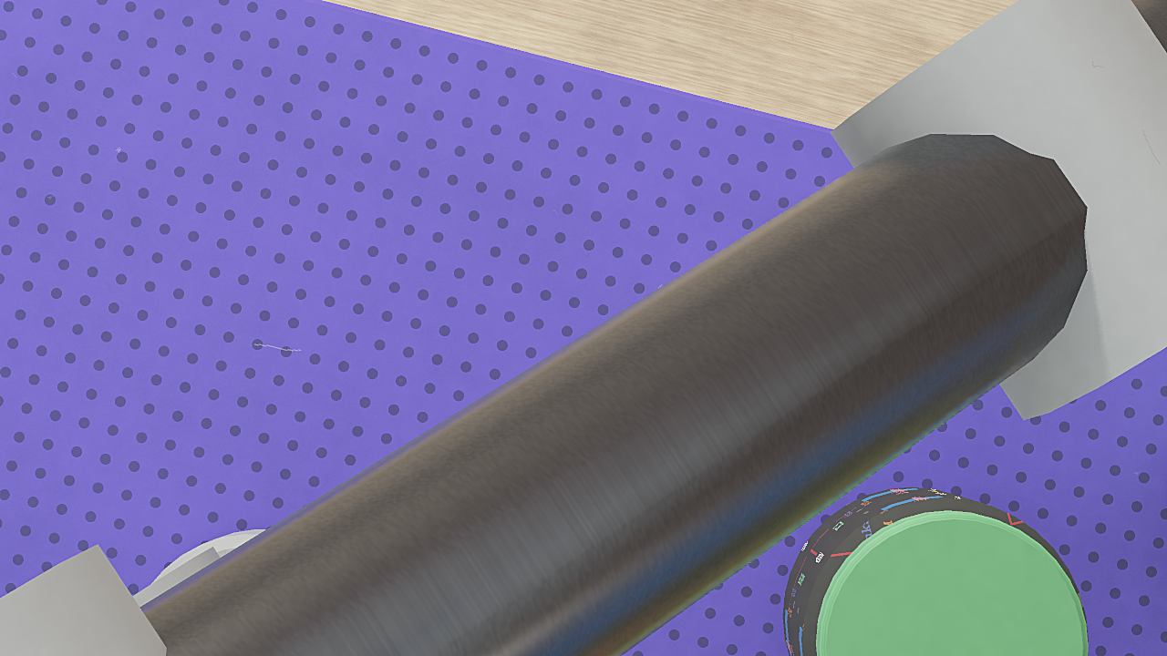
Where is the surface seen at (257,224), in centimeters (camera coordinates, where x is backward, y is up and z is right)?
(-87.1, 3.6, -11.4)

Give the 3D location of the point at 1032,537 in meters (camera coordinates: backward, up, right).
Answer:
(-0.777, -0.065, 0.140)

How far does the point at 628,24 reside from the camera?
5.976 ft

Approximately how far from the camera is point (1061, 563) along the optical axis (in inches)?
30.63

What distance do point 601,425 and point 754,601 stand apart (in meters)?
0.462

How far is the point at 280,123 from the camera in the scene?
871 mm

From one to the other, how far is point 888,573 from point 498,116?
22.3cm

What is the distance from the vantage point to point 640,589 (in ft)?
1.355

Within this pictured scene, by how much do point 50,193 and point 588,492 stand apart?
50.5 cm

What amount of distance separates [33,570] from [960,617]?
1.068 ft

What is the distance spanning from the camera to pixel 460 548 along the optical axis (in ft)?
1.293

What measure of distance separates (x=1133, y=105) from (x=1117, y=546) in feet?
1.351

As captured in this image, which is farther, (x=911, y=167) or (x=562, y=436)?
(x=911, y=167)

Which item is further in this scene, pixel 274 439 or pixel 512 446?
pixel 274 439

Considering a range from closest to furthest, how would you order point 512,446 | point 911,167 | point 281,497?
point 512,446 → point 911,167 → point 281,497

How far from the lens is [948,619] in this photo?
2.489 ft

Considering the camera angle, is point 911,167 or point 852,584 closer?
point 911,167

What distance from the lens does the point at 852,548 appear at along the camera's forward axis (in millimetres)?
776

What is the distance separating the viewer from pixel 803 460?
0.434 meters

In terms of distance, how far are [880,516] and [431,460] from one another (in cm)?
39.0

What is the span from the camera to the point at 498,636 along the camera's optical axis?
15.52 inches

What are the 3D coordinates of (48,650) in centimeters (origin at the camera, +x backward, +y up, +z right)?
(-35.3, -4.6, -7.6)

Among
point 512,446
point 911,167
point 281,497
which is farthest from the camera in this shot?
point 281,497
